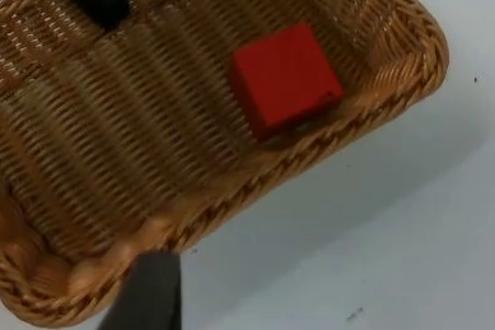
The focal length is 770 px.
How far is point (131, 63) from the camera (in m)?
0.510
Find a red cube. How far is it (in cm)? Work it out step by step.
Position in the image: (284, 80)
Opposite edges: (239, 100), (326, 57)
Size in pixels = sqrt((326 - 239)**2 + (100 - 57)**2) = 97 px
Physical size ~ 5.7 cm
Depth = focal length * physical size / size in pixels = 770 * 5.7 / 97 = 45.2 cm
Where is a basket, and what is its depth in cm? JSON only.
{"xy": [80, 148], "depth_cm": 48.8}
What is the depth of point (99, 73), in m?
0.508
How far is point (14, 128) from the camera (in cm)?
49.4
